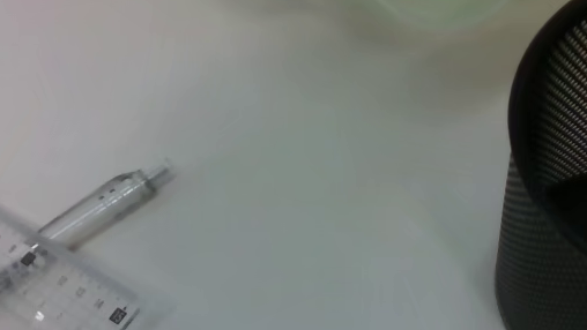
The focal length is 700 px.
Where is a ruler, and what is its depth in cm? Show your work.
Position in the image: (79, 307)
Endpoints: (10, 313), (53, 242)
Size in the image = √((53 − 10)² + (313 − 242)²) = 83 px
True size ≈ 3.0 cm
Depth = focal length × true size ÷ size in the image = 700 × 3.0 ÷ 83 = 25.3 cm
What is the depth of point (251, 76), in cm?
29.8
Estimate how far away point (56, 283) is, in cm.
26.5
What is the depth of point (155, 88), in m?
0.304
